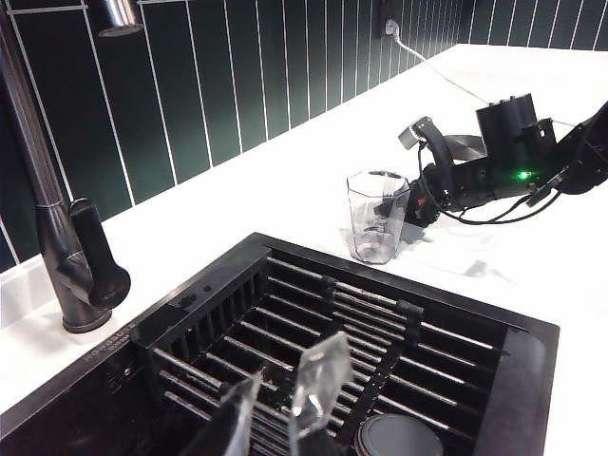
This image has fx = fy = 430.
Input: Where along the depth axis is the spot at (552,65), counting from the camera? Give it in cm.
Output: 151 cm.
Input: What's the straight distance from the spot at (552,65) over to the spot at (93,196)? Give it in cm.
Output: Roughly 157 cm.
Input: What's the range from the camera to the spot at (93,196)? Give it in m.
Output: Approximately 0.52 m.
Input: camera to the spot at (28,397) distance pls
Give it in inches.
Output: It's roughly 15 in from the lens.
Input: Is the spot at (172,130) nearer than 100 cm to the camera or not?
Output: yes
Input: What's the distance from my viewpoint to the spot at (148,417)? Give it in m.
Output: Its depth is about 0.48 m.
